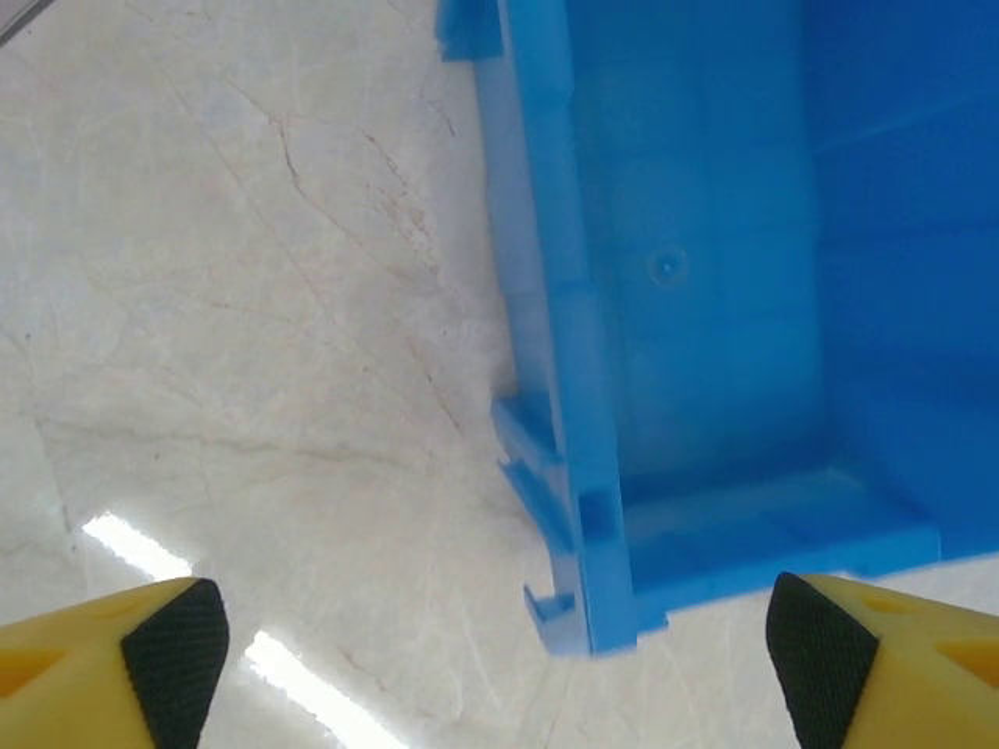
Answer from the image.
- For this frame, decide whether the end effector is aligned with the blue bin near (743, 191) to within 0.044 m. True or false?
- false
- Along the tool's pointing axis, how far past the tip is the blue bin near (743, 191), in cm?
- 18 cm
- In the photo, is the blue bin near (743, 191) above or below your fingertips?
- above
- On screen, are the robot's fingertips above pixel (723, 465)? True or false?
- false
